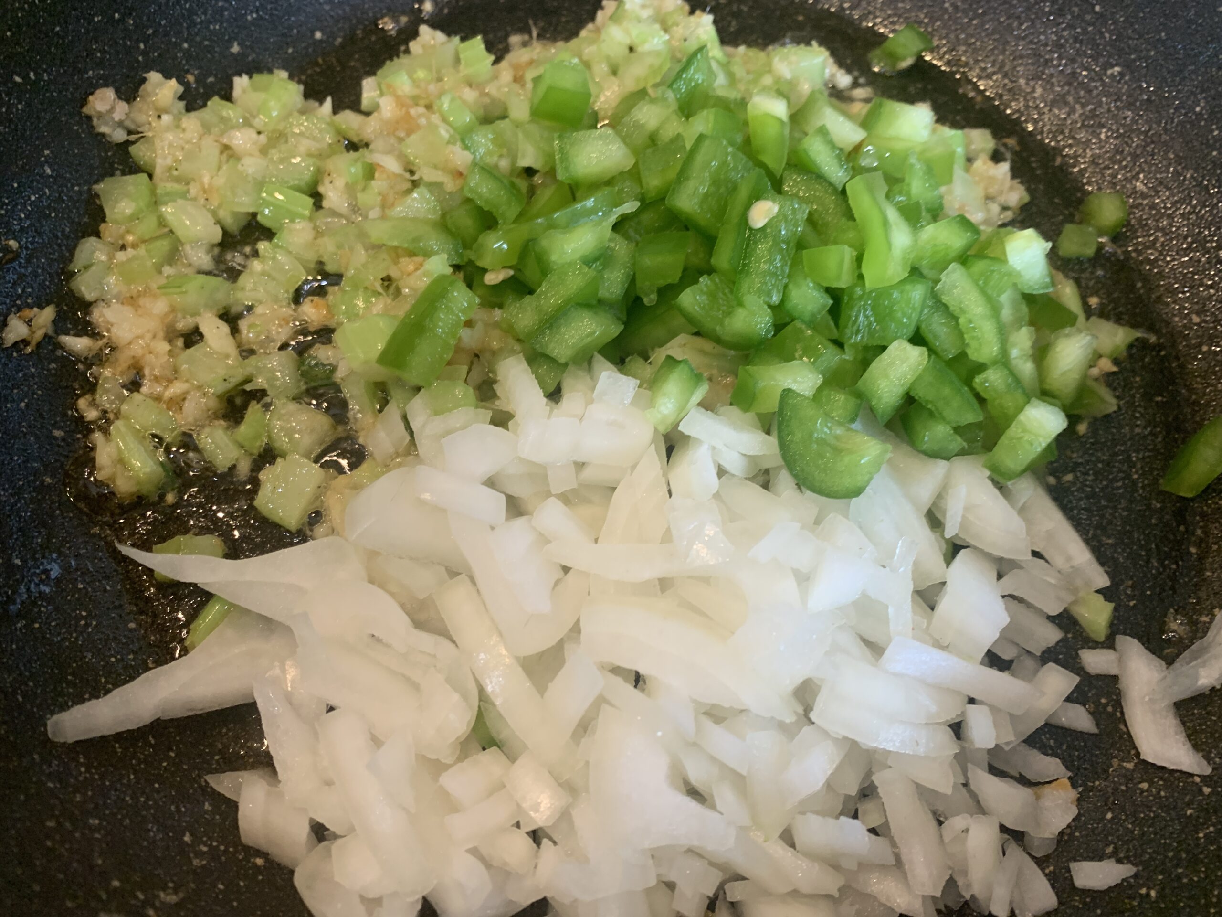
Give the depth of the spot at pixel 166,86 relative to the camera.
8.4 in.
how far away is the spot at pixel 263,473 from the camera in this shot
7.4 in.
So which is further, the spot at pixel 185,38 or the sliced white onion at 186,681?
The spot at pixel 185,38.
i need the depth for the spot at pixel 639,45
8.5 in.
Distance, the sliced white onion at 186,681 to the spot at pixel 185,38?
5.2 in.
